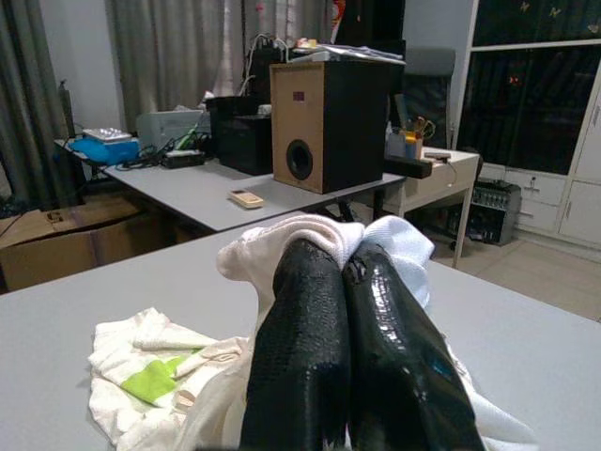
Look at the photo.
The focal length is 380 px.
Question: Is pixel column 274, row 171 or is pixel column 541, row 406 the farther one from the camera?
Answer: Ranking pixel column 274, row 171 and pixel column 541, row 406 by depth, the farther comes out as pixel column 274, row 171.

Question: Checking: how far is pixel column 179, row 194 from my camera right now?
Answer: In this image, the depth of pixel column 179, row 194 is roughly 1018 mm.

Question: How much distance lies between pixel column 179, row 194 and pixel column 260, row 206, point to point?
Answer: Taking depth into account, pixel column 179, row 194 and pixel column 260, row 206 are 243 mm apart.

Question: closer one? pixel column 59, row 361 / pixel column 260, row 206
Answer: Between pixel column 260, row 206 and pixel column 59, row 361, the nearer to the camera turns out to be pixel column 59, row 361.

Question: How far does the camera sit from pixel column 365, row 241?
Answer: Pixel column 365, row 241 sits 93 mm from the camera.

